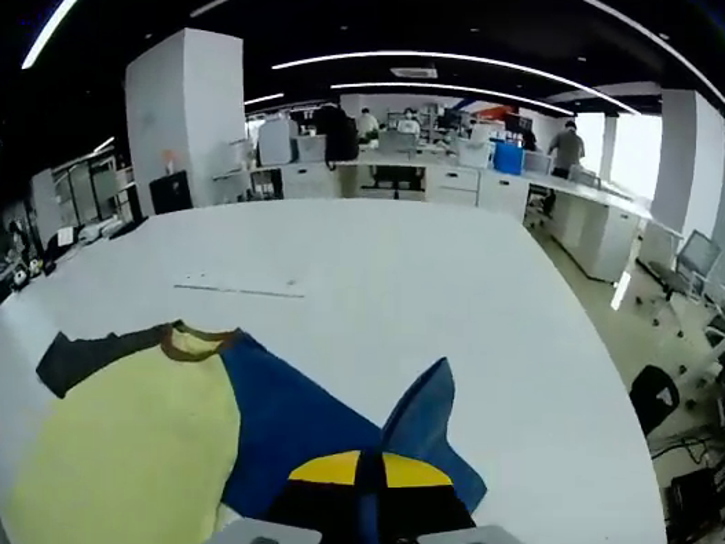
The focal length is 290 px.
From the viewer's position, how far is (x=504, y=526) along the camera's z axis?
0.418 feet

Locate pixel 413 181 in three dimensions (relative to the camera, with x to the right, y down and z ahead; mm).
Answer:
(572, -1052, 3195)

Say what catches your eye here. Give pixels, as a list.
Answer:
- blue sleeve [418, 422]

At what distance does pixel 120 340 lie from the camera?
0.335m

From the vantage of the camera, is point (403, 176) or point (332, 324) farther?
point (403, 176)

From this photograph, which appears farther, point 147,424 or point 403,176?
point 403,176

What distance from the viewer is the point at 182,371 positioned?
0.859 ft

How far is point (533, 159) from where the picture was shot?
2.607 metres

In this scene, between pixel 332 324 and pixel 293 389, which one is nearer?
pixel 293 389

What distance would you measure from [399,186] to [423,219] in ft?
8.912

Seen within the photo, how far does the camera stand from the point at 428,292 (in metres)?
0.428

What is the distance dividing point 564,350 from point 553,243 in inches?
123.95

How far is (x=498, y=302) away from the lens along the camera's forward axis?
40.1 cm

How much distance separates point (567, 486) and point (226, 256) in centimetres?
67.6

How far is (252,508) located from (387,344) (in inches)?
8.97

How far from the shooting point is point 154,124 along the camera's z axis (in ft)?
7.607

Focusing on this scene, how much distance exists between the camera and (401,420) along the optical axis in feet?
0.361

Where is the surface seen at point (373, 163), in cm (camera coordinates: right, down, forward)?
(8.6, -88.1, 223.6)
